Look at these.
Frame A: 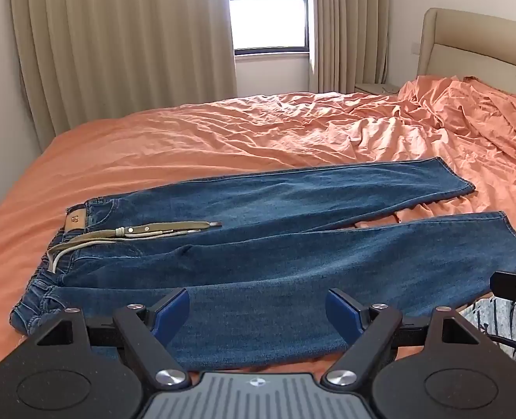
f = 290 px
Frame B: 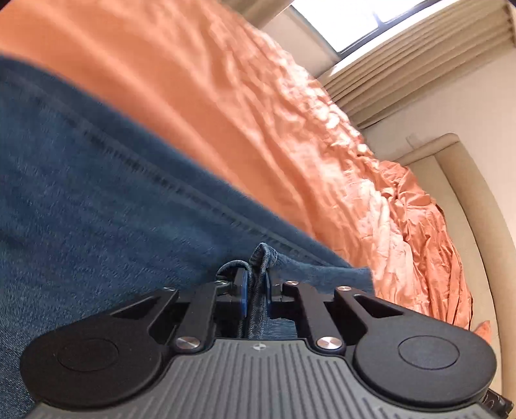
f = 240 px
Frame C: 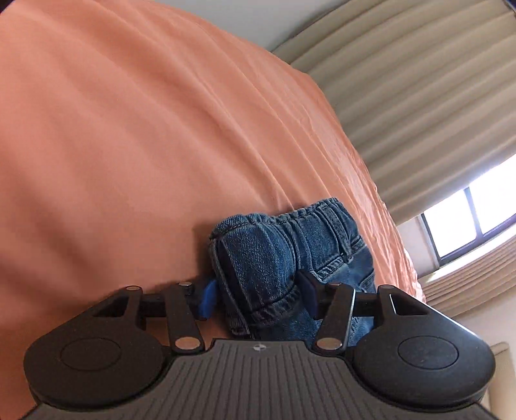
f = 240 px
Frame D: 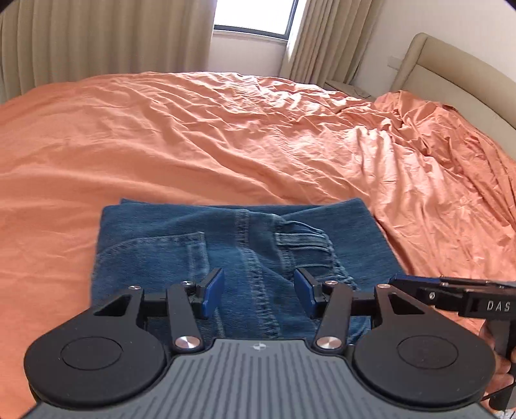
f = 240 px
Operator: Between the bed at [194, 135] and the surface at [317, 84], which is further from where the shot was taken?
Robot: the surface at [317, 84]
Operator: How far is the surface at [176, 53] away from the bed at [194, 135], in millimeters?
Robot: about 1045 mm
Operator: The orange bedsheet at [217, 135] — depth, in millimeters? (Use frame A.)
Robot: about 844 mm
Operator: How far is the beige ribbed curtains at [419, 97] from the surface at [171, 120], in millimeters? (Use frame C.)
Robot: about 1466 mm
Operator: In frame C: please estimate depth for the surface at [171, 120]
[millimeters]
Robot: about 120 mm
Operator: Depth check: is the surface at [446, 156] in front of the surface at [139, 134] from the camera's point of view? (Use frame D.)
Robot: no
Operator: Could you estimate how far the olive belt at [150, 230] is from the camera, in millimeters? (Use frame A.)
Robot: about 459 mm
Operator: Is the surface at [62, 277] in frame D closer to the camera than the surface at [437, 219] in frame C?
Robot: yes
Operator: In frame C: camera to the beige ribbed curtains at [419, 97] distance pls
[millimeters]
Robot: about 1028 mm
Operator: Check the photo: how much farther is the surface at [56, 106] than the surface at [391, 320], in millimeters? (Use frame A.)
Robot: about 1332 mm
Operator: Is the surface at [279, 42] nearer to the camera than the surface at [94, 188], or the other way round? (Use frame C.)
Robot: the surface at [94, 188]
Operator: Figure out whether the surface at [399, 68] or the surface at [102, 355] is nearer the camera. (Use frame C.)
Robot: the surface at [102, 355]
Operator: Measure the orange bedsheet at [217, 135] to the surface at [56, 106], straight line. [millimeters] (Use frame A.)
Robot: about 1340 mm
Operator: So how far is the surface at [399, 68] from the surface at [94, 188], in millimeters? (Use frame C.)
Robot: about 1524 mm
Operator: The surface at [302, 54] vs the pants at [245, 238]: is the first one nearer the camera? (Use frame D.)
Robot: no
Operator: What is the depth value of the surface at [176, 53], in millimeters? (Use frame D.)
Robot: about 1064 mm
